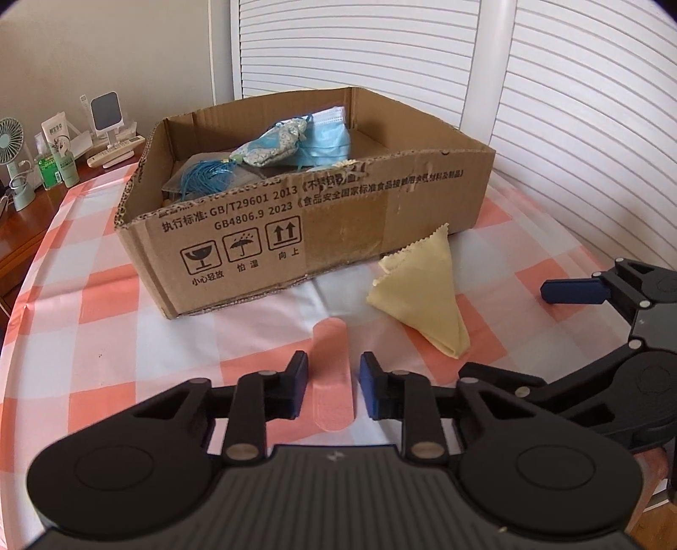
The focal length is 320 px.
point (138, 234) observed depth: 0.133 m
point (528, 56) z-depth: 0.265 m
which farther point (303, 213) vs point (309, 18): point (309, 18)
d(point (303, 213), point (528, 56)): 0.380 m
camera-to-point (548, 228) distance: 0.268 m
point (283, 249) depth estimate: 0.182 m
